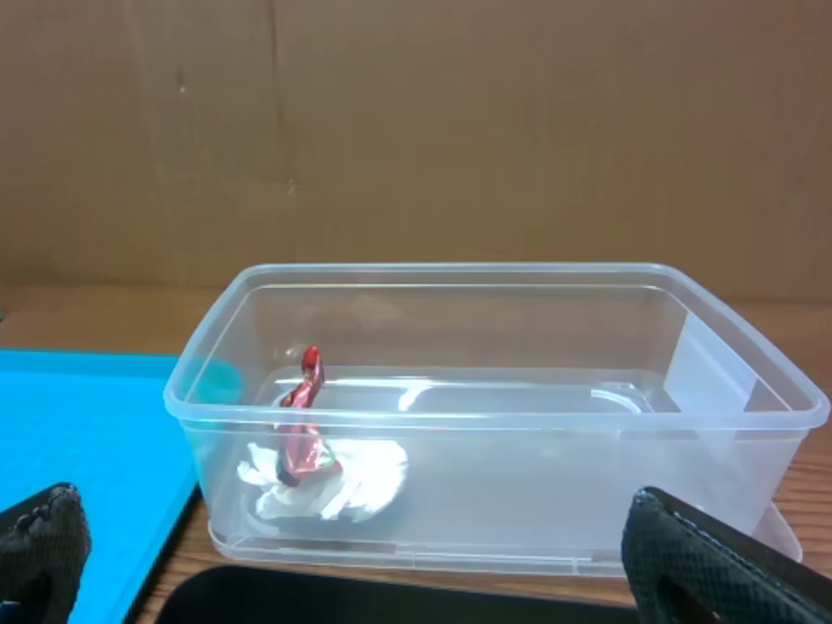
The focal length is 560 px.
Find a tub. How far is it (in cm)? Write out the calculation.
Pixel: (496, 416)
Opposite edges: (179, 421), (825, 421)
Apparent size = 825 - 179 = 646 px
Actual size ≈ 29.0 cm
Distance from the camera = focal length × actual size / apparent size = 560 × 29.0 / 646 = 25.1 cm
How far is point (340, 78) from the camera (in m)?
0.549
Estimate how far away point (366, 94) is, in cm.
55.1
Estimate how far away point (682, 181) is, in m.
0.548
